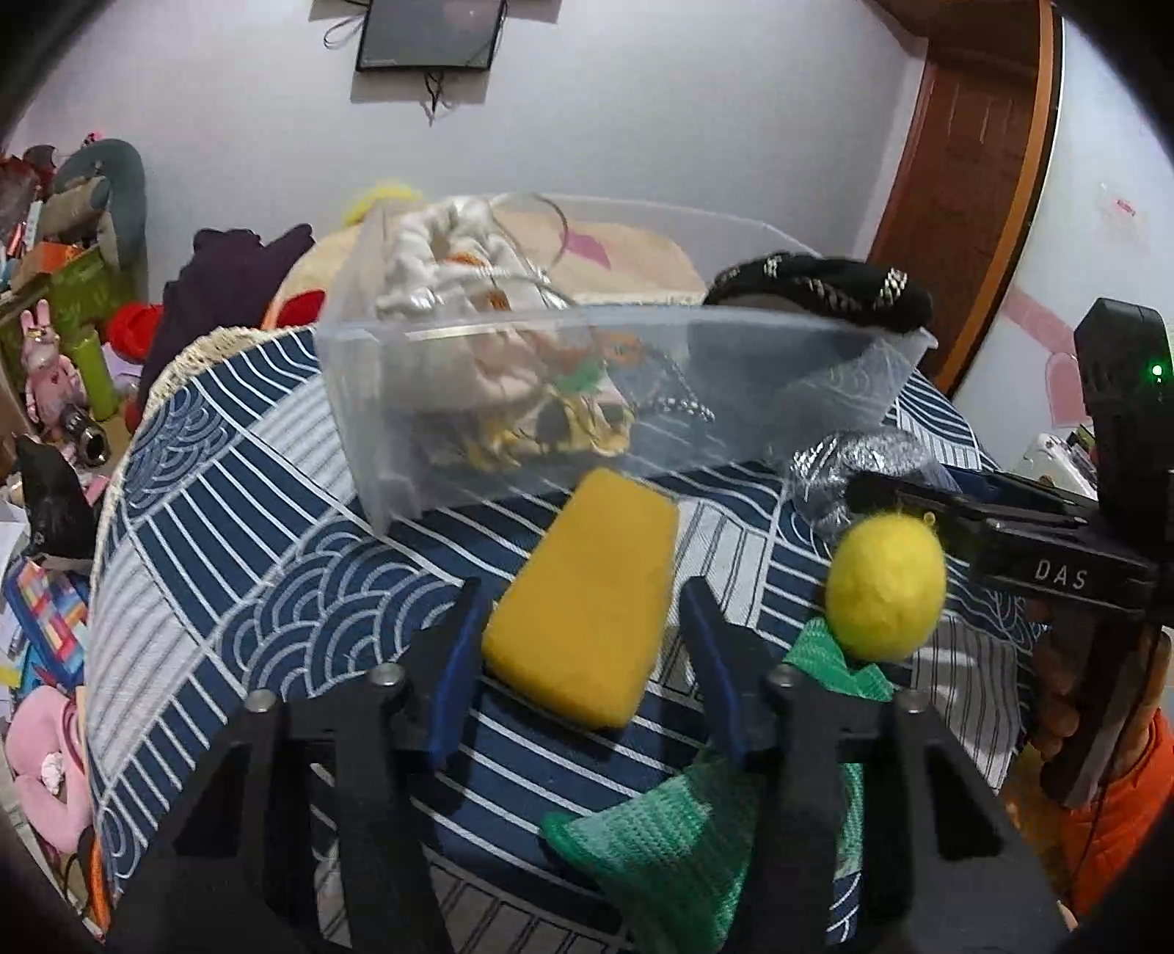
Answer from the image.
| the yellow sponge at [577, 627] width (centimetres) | 3.6 |
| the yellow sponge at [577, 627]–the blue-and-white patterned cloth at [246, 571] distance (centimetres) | 11.8 |
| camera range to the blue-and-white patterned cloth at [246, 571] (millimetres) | 121 |
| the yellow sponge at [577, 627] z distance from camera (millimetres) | 98 |
